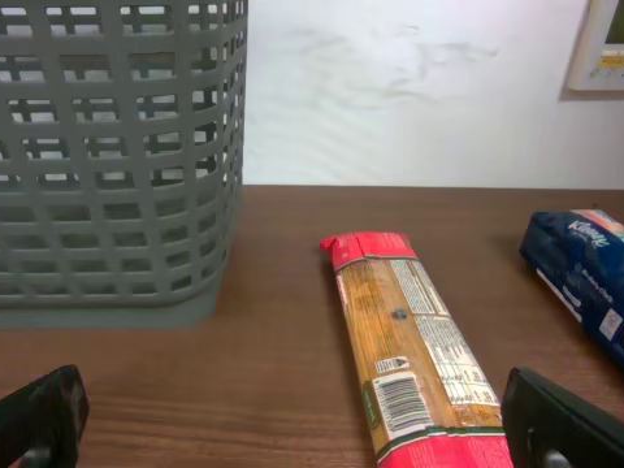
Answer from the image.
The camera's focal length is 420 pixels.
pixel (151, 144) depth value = 25.4 cm
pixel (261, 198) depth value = 58.7 cm
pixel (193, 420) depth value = 28.0 cm
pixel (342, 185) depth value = 62.9 cm
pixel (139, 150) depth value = 25.2 cm
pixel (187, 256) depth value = 31.3 cm
